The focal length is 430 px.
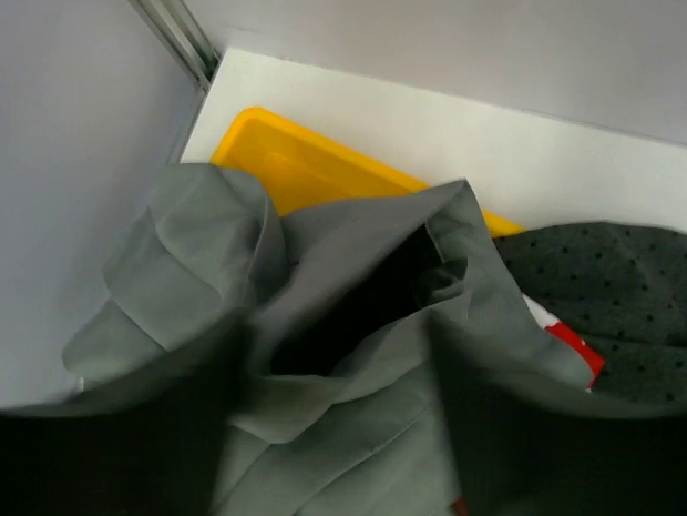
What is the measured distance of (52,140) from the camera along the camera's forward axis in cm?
35.0

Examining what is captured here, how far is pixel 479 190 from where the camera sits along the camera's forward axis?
0.407 m

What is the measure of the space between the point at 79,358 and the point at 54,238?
0.131 m

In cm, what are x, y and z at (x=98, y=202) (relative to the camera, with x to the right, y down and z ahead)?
(-23.8, -5.4, 41.7)

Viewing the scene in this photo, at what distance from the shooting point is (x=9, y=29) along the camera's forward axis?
0.297 meters

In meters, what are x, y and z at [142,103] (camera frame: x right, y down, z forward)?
(-0.201, -0.154, 0.432)

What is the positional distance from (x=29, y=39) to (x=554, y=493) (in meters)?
0.405

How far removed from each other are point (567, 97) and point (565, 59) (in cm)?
5.0

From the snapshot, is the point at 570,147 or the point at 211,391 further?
the point at 570,147

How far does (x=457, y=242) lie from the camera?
289mm

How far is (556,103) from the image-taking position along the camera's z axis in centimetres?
39.2

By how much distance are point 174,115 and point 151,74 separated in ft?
0.189

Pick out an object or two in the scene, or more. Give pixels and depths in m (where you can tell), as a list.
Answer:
- grey skirt (355, 362)
- yellow bin (311, 165): 0.425 m
- dark dotted garment (609, 283): 0.302 m

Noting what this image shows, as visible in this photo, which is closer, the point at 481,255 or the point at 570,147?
the point at 481,255

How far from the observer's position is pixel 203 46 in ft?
1.556

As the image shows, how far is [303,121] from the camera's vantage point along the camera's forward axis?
449 millimetres

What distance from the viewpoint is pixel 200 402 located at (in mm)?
94

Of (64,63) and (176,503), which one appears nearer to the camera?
(176,503)
